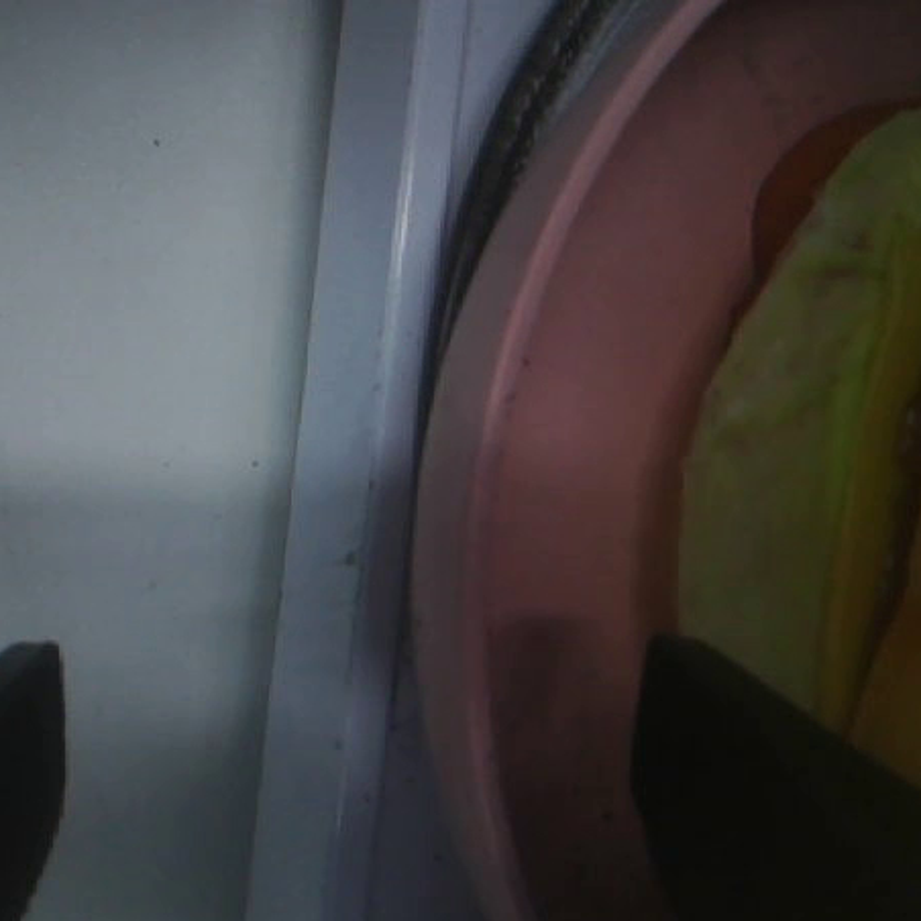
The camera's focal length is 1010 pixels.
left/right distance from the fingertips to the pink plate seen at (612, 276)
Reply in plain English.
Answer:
I'd say 44mm to the right.
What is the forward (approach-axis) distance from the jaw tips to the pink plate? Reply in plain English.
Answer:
Still 65mm.
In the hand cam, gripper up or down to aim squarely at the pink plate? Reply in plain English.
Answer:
I'd say up.
